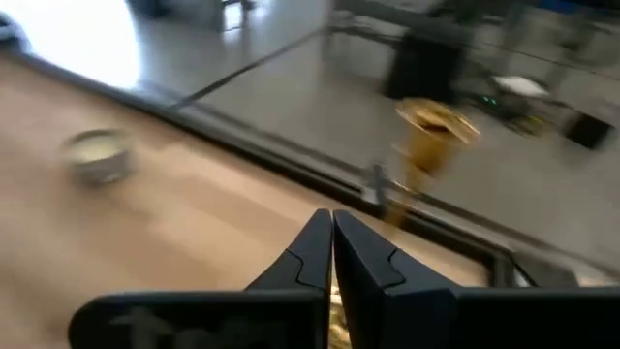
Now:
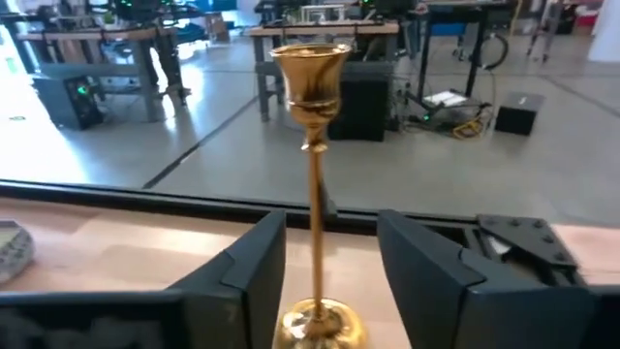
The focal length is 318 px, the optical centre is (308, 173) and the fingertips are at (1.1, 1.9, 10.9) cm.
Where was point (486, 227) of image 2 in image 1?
[520, 264]
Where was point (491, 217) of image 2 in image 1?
[527, 255]
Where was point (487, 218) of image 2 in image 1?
[523, 255]
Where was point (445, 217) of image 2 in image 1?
[483, 240]
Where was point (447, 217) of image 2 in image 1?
[485, 241]
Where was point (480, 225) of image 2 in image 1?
[513, 260]
